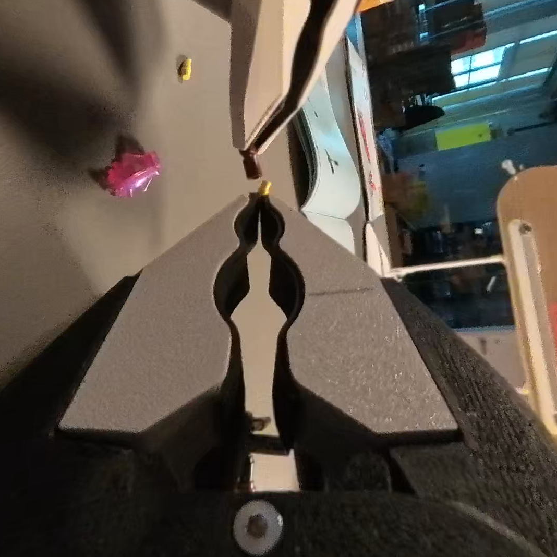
Distance between pixel (384, 246) and pixel (10, 62) please
Use inches. Answer in JSON. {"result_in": 23.0}
Where along the depth axis is pixel (331, 352), counting from the camera in inches? Answer in JSON. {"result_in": 3.1}
which is nearer, pixel (405, 478) or pixel (511, 234)
Answer in JSON. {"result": "pixel (405, 478)"}
Estimate how far from the lens pixel (10, 62) is. Use inches. Answer in JSON. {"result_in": 3.9}
Which lies at a shorter distance from the camera: pixel (79, 384) or pixel (480, 31)? Answer in JSON. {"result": "pixel (79, 384)"}
Depth estimate for pixel (384, 246), please. Use inches. Answer in JSON. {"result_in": 25.2}
